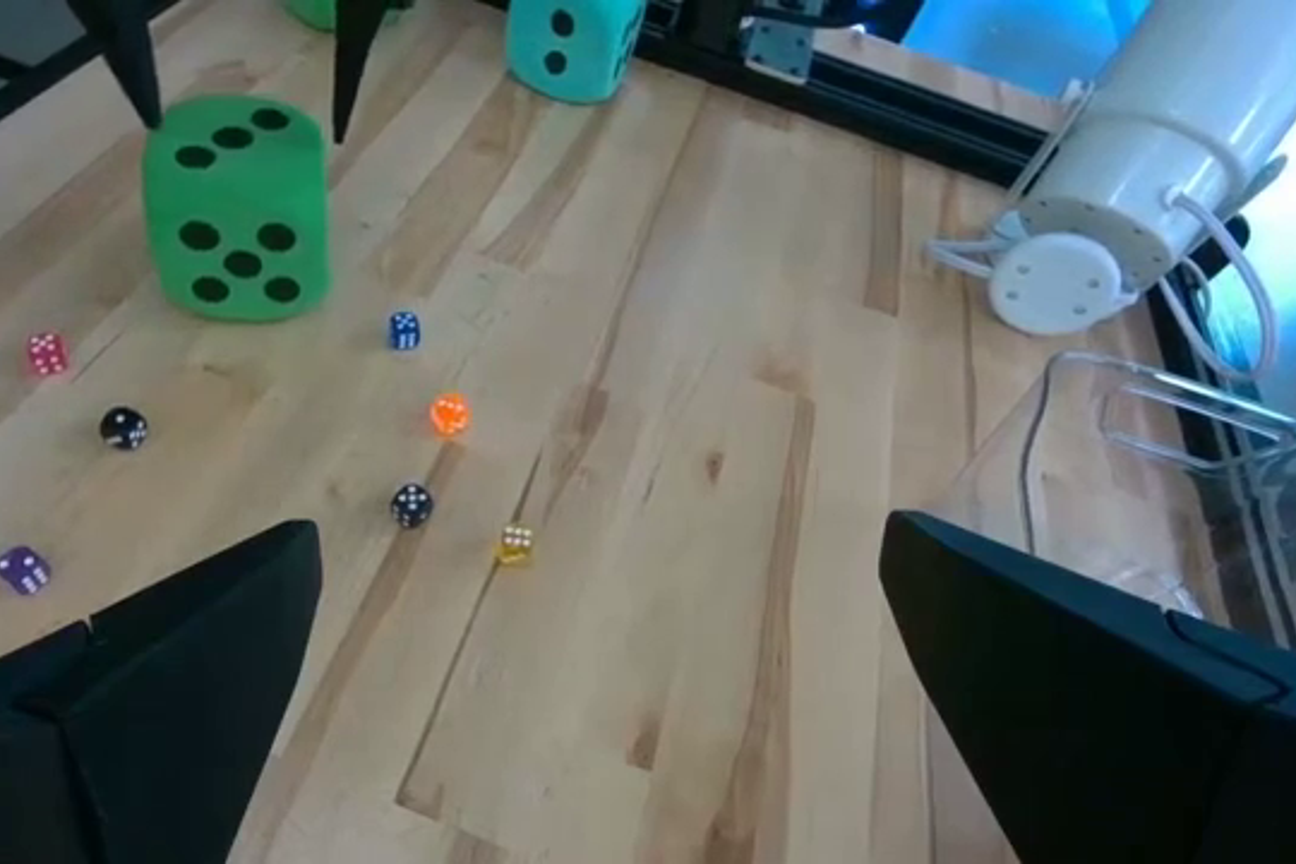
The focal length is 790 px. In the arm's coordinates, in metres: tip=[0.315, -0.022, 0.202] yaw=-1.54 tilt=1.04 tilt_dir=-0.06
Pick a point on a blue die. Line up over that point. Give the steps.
Blue die: at (404, 330)
Spot straight below the gripper: (482, 854)
Gap right in the image: about -0.054 m
Gap up in the image: about 0.231 m
Image right, in the arm's axes = (cos(yaw), sin(yaw)) = (cos(-1.54), sin(-1.54)) = (0.031, -1.000)
Image up, in the arm's axes = (-sin(yaw), cos(yaw)) = (1.000, 0.031)
Move = gap right * image right + gap up * image up = -0.054 * (0.031, -1.000) + 0.231 * (1.000, 0.031) = (0.229, 0.061) m
Target = tip + move = (0.315, -0.022) + (0.229, 0.061) = (0.544, 0.039) m
Distance to move = sqrt(0.229^2 + 0.061^2) = 0.237 m
Already lined up (within 0.02 m)? 0.237 >= 0.02, so no
